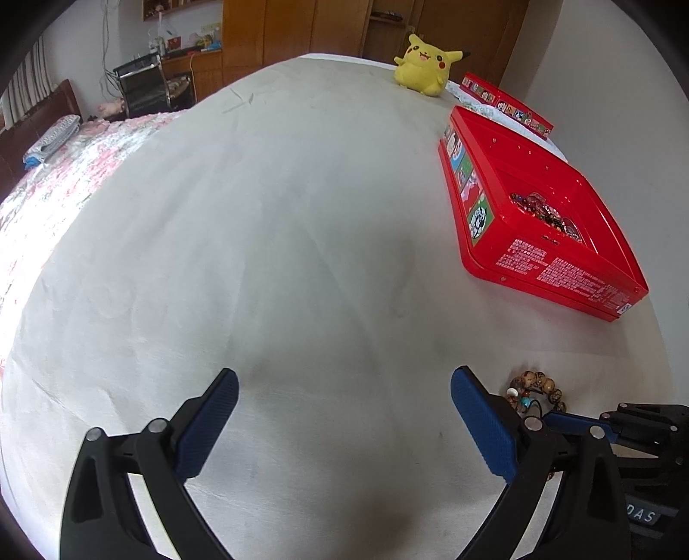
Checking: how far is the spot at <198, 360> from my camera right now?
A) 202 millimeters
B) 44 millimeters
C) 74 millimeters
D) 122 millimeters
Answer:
D
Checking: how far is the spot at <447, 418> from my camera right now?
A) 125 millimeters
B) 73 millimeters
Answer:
A
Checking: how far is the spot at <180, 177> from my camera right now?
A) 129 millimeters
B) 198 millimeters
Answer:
B
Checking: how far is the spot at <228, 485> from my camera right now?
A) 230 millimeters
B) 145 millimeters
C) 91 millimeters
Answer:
C
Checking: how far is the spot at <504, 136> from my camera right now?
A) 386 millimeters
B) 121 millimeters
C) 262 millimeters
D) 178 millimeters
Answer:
C
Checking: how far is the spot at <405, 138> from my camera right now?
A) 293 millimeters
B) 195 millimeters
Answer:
A
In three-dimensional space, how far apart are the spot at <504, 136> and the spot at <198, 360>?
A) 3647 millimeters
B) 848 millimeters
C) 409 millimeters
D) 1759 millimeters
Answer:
C
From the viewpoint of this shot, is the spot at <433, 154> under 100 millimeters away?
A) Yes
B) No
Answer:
B
